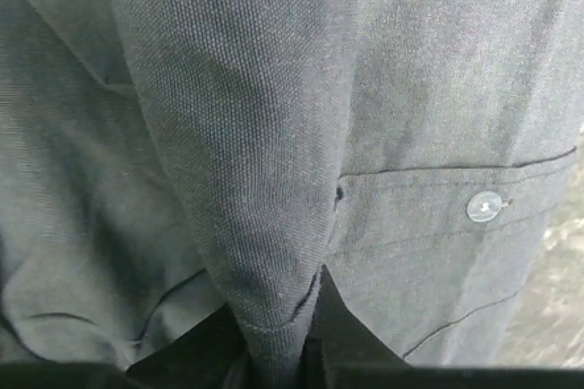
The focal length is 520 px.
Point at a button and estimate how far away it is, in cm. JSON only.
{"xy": [485, 206], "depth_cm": 20.3}
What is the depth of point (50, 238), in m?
0.142
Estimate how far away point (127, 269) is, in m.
0.160
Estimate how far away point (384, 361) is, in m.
0.081
